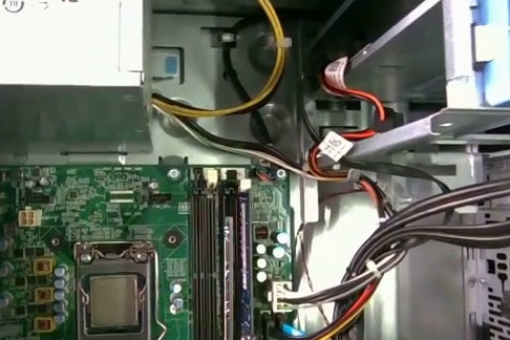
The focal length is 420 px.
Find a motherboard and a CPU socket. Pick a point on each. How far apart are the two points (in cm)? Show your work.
Motherboard: pixel (83, 285), depth ≈ 26.3 cm
CPU socket: pixel (115, 277), depth ≈ 26.6 cm
Offset across the image ≈ 2.1 cm
Depth offset = 26.6 - 26.3 = 0.3 cm
Total distance = sqrt(offset across the image^2 + depth offset^2) = sqrt(2.1^2 + 0.3^2) = 2.1 cm
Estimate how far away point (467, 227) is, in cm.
20.5
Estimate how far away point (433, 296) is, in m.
0.312
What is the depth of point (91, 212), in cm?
27.1
